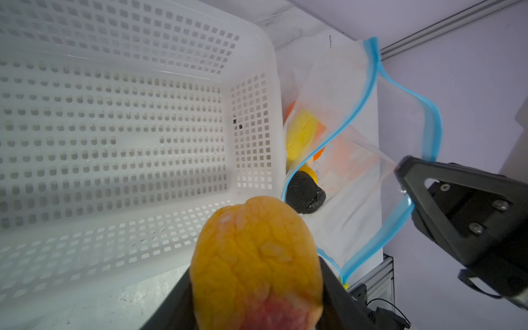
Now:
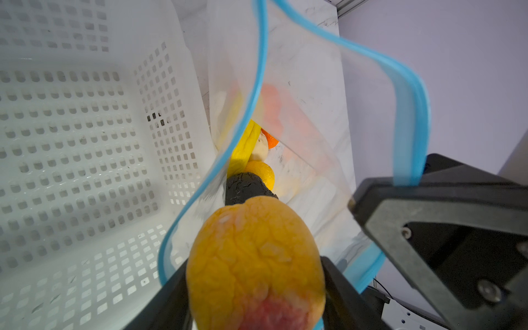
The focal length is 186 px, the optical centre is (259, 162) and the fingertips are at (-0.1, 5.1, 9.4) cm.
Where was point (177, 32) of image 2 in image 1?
[273, 67]
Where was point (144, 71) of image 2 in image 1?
[240, 89]
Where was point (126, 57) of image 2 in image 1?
[228, 78]
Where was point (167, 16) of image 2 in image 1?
[269, 57]
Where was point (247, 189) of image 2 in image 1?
[303, 181]
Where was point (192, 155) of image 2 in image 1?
[268, 150]
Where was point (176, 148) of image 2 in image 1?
[254, 143]
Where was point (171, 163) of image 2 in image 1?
[246, 155]
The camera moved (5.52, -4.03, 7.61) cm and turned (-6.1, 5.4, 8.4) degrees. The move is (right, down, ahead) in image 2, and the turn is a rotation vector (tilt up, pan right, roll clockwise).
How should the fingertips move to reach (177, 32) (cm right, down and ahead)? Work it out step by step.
Same point in image 1: (273, 67)
Lens distortion: small
Corrected for the turn = (273, 67) rotated by (6.1, -5.4, -8.4) degrees = (239, 41)
Disparity in x = 239 − 177 = 62 px
Pixels from centre = 239 − 259 = -20 px
Depth = (focal length × move right − pixels from centre × move ahead) / disparity = (186 × 5.52 − (-20) × 7.61) / 62 = (1026.72 − (-152.2)) / 62 = 1178.92 / 62 = 19.0 cm
Right of the camera ≈ -8.4 cm
Down from the camera ≈ -12.4 cm
Offset = (right, down, depth) − fingertips = (-8.4, -12.4, 19.0) − (-0.1, 5.1, 9.4) = (-8.3, -17.5, 9.6) cm
Between the fingers? no
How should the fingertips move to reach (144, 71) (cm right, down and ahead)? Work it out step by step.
Same point in image 1: (240, 89)
Lens distortion: small
Corrected for the turn = (240, 89) rotated by (6.1, -5.4, -8.4) degrees = (208, 69)
Disparity in x = 208 − 144 = 64 px
Pixels from centre = 208 − 259 = -51 px
Depth = (focal length × move right − pixels from centre × move ahead) / disparity = (186 × 5.52 − (-51) × 7.61) / 64 = (1026.72 − (-388.11)) / 64 = 1414.83 / 64 = 22.1 cm
Right of the camera ≈ -13.7 cm
Down from the camera ≈ -10.2 cm
Offset = (right, down, depth) − fingertips = (-13.7, -10.2, 22.1) − (-0.1, 5.1, 9.4) = (-13.6, -15.3, 12.7) cm
Between the fingers? no
